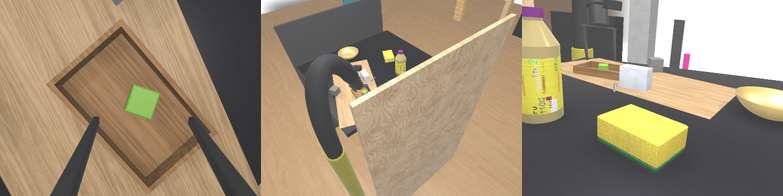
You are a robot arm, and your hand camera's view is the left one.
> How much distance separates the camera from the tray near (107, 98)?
Roughly 17.0 cm.
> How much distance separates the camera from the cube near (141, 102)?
Roughly 14.5 cm.
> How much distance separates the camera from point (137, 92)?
Roughly 14.5 cm.
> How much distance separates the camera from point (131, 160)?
Roughly 17.5 cm.
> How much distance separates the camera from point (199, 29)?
Roughly 17.5 cm.
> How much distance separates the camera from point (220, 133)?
Roughly 18.1 cm.
